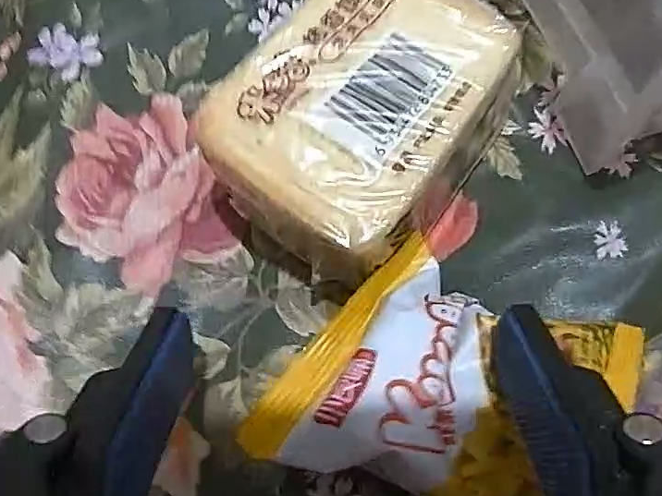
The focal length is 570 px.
If I drew a straight line from the barcode seen at (369, 114) to the dark floral bedspread seen at (34, 197), how long would it be? Use centimeters. Digits only.

9.8

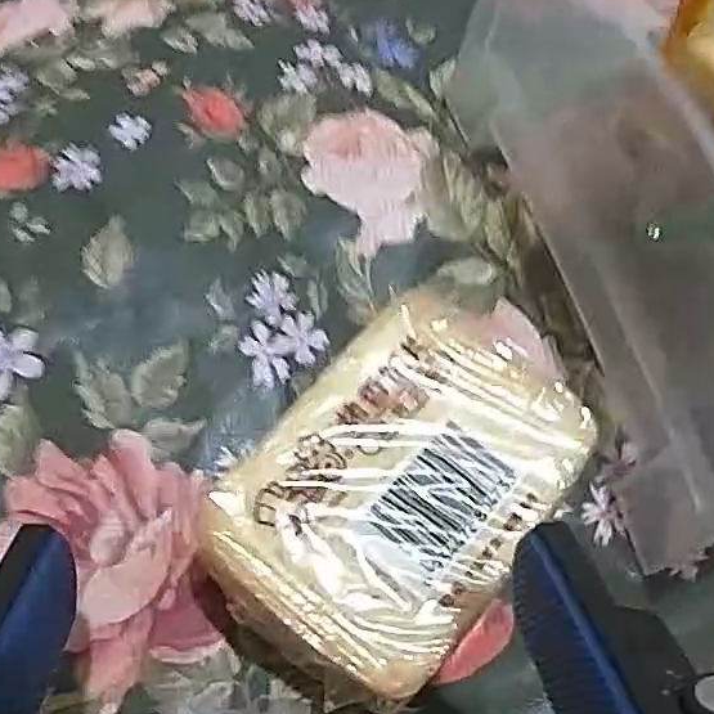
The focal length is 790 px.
If I drew a straight line from the barcode seen at (435, 503) to the dark floral cloth seen at (156, 143), how long would it be? Use centimeters. Digits only.

13.1

